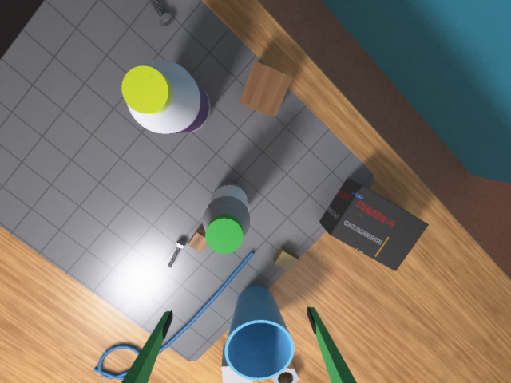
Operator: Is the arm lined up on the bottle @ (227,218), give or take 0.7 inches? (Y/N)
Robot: N.
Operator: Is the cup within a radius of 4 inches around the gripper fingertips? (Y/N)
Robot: N.
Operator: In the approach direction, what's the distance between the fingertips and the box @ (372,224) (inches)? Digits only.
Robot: 6.4
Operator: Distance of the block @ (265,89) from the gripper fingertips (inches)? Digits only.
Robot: 8.5
